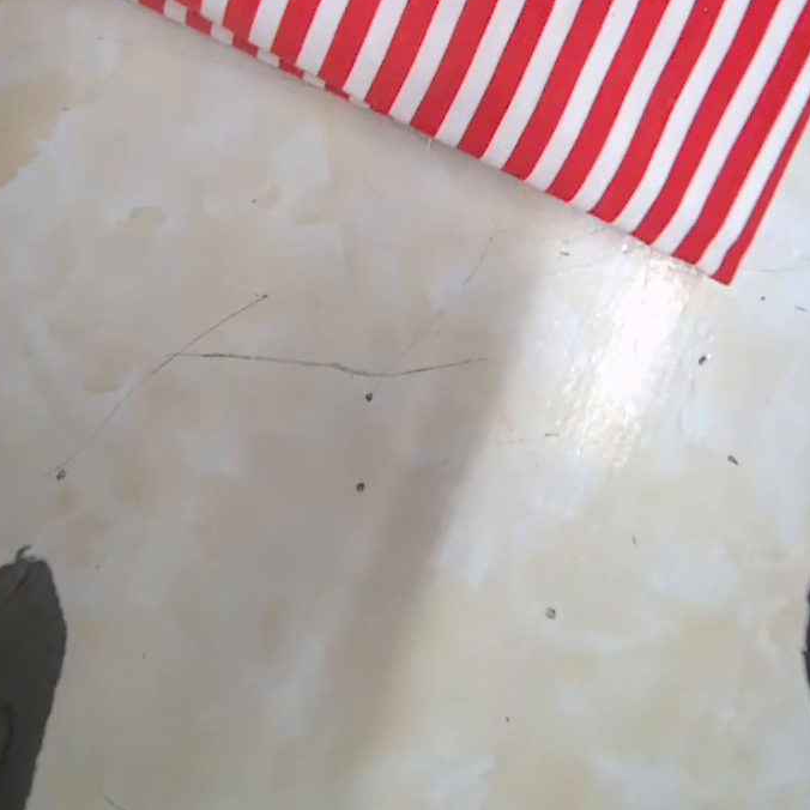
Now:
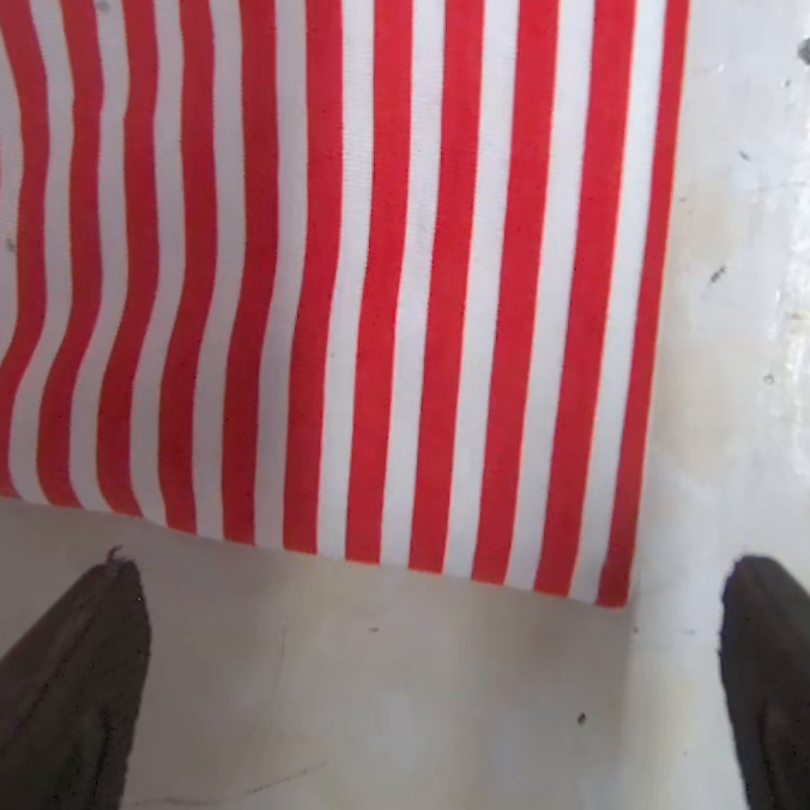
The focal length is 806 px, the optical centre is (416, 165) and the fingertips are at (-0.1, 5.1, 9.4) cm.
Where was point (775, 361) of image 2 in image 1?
out of view
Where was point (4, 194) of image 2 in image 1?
out of view
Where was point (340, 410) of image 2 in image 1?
[598, 67]
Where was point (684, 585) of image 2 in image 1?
[808, 271]
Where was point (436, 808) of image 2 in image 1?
[565, 412]
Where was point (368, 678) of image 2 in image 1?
[548, 292]
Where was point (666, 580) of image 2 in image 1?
[794, 264]
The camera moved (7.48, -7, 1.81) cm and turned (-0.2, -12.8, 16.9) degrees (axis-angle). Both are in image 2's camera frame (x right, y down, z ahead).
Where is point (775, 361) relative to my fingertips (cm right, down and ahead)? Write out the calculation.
In image 1: out of view, so can't triangulate
Depth by eye ~ 11.9 cm
Right of the camera ~ 5.3 cm
Down from the camera ~ 2.7 cm
From the fingertips = (right, down, depth) - fingertips = (5.3, 2.7, 11.9) - (-0.1, 5.1, 9.4) = (5.4, -2.4, 2.5) cm
Between the fingers? no
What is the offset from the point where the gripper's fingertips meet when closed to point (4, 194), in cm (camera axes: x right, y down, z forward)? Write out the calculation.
In image 1: out of view, so can't triangulate
Depth by eye ~ 13.2 cm
Right of the camera = (x - centre x) * depth / focal length = (4 - 416) * 13.2 / 806 = -6.7 cm
Down from the camera = (y - centre y) * depth / focal length = (194 - 165) * 13.2 / 806 = 0.5 cm
From the fingertips = (right, down, depth) - fingertips = (-6.7, 0.5, 13.2) - (-0.1, 5.1, 9.4) = (-6.6, -4.6, 3.8) cm
Between the fingers? no
